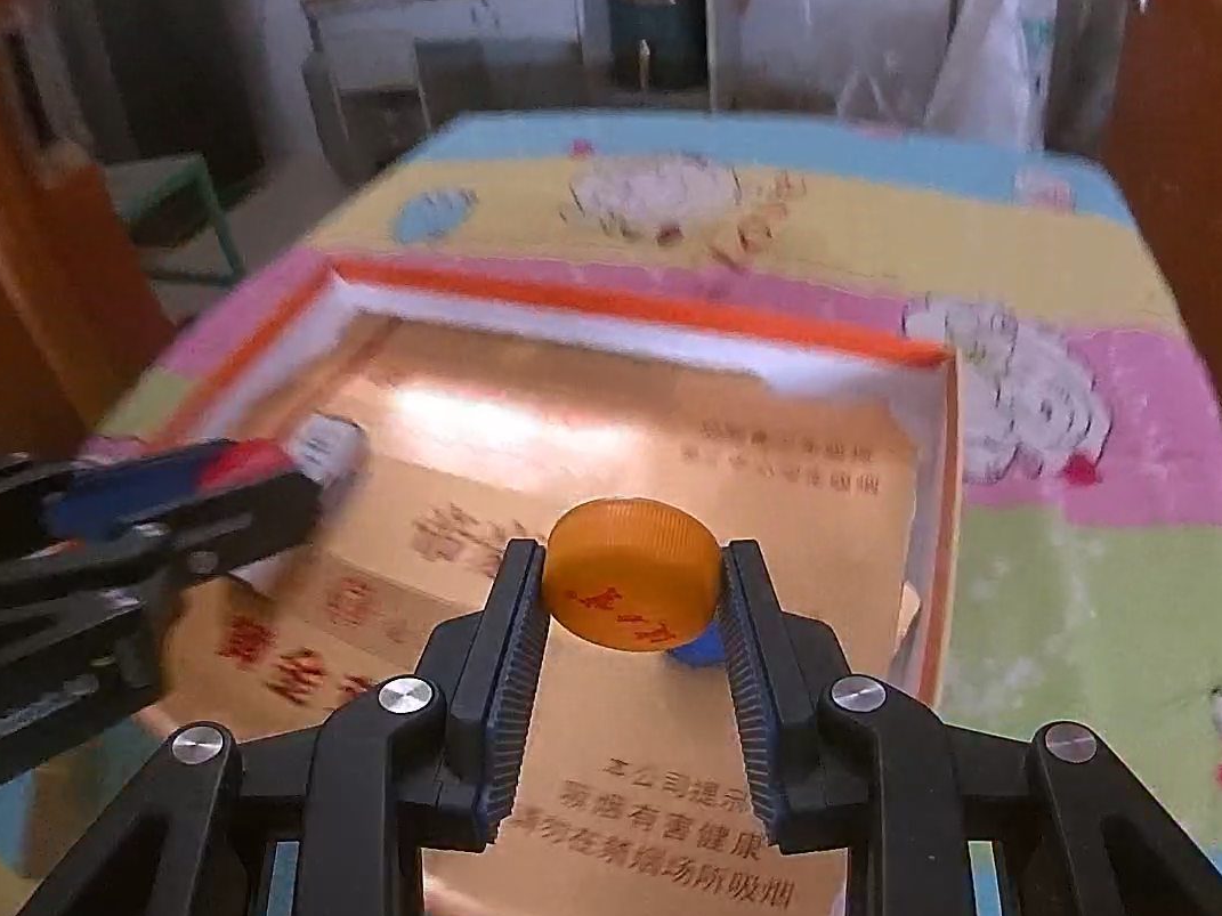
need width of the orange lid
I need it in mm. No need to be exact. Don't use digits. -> Twenty-eight millimetres.
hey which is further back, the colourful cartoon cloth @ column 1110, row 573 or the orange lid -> The colourful cartoon cloth.
